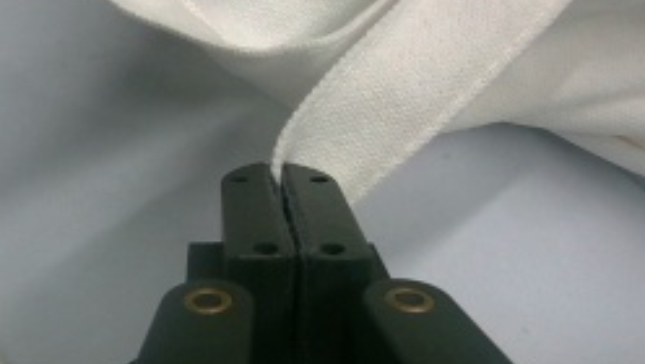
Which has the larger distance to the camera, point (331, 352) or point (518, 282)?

point (518, 282)

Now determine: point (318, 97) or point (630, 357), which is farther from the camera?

point (630, 357)

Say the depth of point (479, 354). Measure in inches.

2.6 inches

